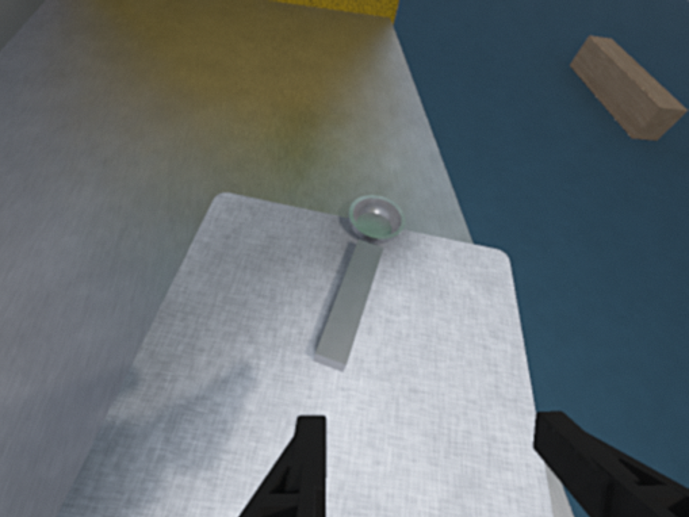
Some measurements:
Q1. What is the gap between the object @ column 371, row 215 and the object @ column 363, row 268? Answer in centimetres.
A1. 0.6 centimeters

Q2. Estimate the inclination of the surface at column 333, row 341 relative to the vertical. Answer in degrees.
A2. 90 deg

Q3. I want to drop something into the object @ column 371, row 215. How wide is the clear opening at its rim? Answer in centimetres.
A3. 5.7 centimeters

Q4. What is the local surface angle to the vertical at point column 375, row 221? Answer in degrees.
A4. 89 deg

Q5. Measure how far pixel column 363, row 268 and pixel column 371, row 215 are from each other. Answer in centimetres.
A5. 9.0 centimeters

